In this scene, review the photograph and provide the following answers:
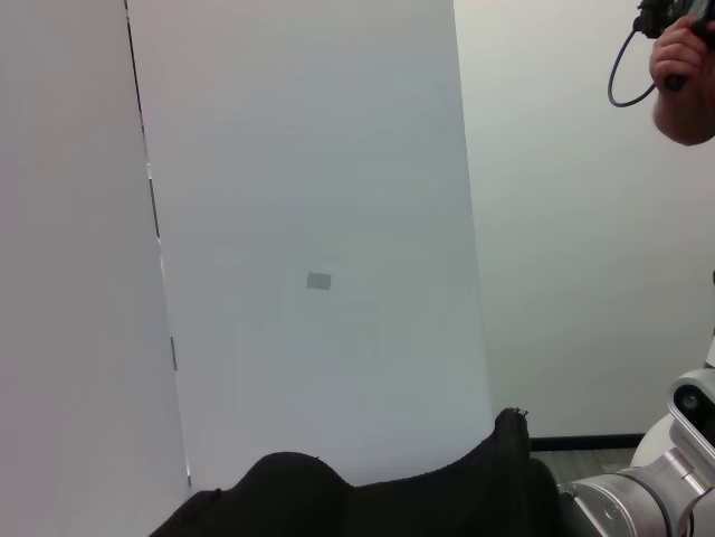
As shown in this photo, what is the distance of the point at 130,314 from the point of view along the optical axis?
79.2 cm

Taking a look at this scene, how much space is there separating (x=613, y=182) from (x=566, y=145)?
177 mm

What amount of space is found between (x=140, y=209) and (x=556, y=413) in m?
1.659

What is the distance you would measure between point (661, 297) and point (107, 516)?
71.13 inches

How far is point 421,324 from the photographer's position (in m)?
0.868

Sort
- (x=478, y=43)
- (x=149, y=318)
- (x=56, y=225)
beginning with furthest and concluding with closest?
1. (x=478, y=43)
2. (x=149, y=318)
3. (x=56, y=225)

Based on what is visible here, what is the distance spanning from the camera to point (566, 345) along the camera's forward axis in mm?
2104

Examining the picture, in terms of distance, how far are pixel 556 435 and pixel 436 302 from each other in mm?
1459

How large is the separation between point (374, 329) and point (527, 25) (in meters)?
1.467

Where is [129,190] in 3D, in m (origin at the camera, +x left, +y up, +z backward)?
(0.263, 0.097, -0.816)

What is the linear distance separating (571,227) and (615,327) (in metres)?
0.333

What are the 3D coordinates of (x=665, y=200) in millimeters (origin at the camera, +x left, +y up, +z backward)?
(-931, 209, -2030)

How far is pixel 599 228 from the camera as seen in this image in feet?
6.741

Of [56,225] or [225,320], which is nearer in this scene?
[56,225]

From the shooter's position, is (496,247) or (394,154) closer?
(394,154)

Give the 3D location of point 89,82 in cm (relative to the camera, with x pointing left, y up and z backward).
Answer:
(28.5, 20.8, -75.4)

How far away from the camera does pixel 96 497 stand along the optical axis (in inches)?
27.43

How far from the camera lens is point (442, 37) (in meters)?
0.836

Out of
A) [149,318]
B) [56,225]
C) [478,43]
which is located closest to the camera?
[56,225]

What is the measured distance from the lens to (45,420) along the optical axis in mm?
624

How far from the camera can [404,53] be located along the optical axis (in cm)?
83.9

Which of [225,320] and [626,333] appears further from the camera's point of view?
[626,333]

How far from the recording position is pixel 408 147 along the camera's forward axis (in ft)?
2.785
